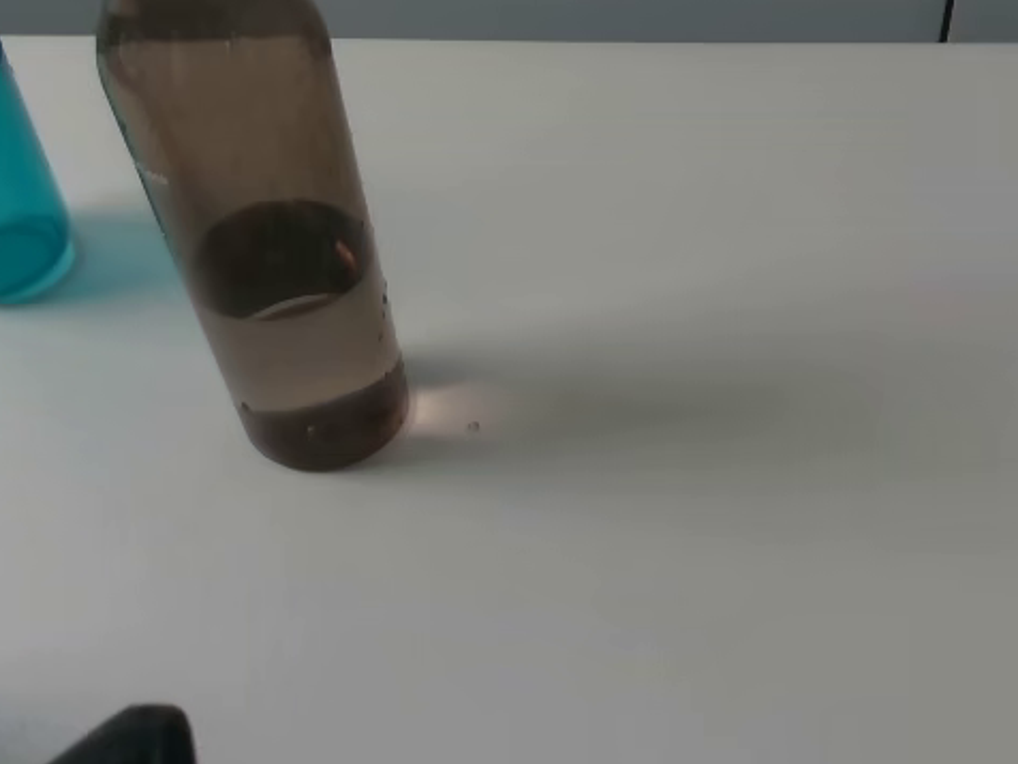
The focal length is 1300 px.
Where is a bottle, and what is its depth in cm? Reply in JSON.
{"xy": [214, 43], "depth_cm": 33.8}
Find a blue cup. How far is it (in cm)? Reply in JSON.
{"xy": [9, 225], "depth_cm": 50.9}
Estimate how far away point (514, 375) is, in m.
0.497
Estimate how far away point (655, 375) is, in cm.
49.8
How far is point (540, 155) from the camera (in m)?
0.586
